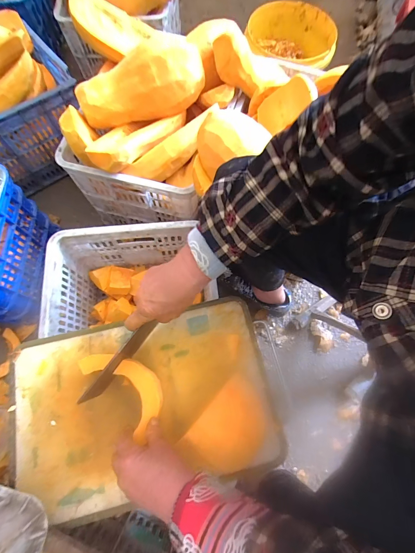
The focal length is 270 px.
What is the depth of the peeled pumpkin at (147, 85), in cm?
62.2
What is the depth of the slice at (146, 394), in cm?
43.1
